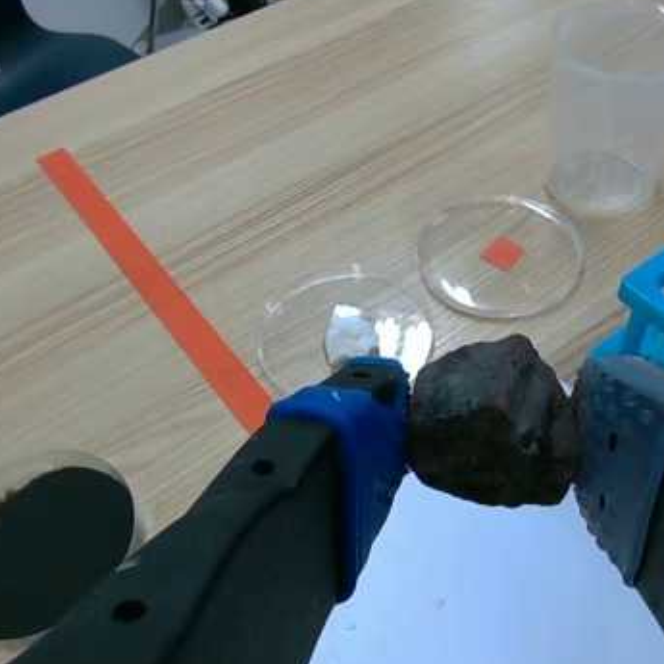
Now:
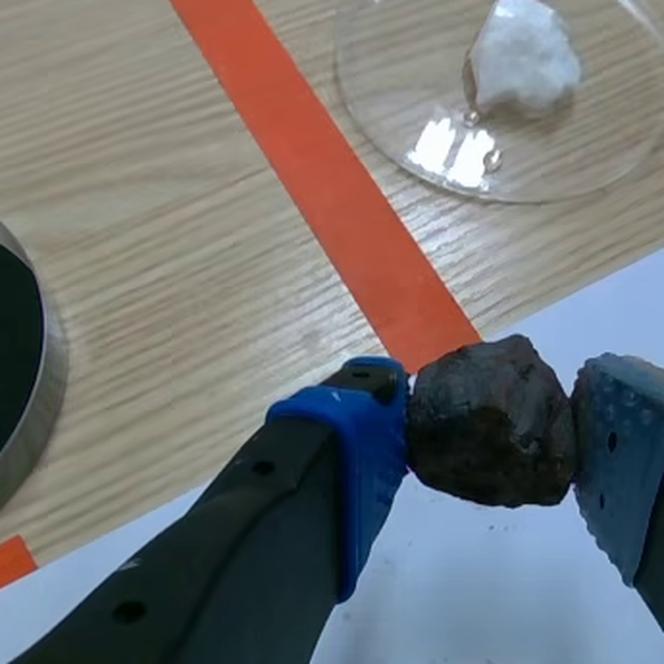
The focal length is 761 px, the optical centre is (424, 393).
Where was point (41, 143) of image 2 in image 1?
[117, 420]
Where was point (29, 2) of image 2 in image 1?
[101, 349]
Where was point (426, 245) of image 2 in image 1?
hidden
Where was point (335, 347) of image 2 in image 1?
hidden
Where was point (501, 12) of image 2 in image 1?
[335, 317]
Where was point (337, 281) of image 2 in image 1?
hidden
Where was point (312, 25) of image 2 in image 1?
[245, 336]
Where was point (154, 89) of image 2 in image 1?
[169, 383]
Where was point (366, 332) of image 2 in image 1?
hidden
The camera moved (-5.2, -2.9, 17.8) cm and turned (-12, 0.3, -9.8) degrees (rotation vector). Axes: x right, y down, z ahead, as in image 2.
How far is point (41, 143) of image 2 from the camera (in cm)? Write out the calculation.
Same point in image 1: (117, 420)
Lens distortion: small
With the camera's turn undone = (117, 420) rotated by (12, -0.3, 9.8) degrees = (119, 205)
Parallax in x = 119 − 41 = 78 px
Pixels from centre = 119 − 424 = -305 px
Depth = (focal length × move right − pixels from centre × move ahead) / parallax = (761 × (-5.2) − (-305) × 17.8) / 78 = (-3957.2 − (-5429)) / 78 = 1471.8 / 78 = 18.9 cm
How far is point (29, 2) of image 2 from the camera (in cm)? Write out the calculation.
Same point in image 1: (101, 349)
Lens distortion: small
With the camera's turn undone = (101, 349) rotated by (12, -0.3, 9.8) degrees = (109, 127)
Parallax in y = 127 − 2 = 125 px
Pixels from centre = 127 − 393 = -266 px
Depth = (focal length × move down − pixels from centre × move ahead) / parallax = (761 × (-2.9) − (-266) × 17.8) / 125 = (-2206.9 − (-4734.8)) / 125 = 2527.9 / 125 = 20.2 cm
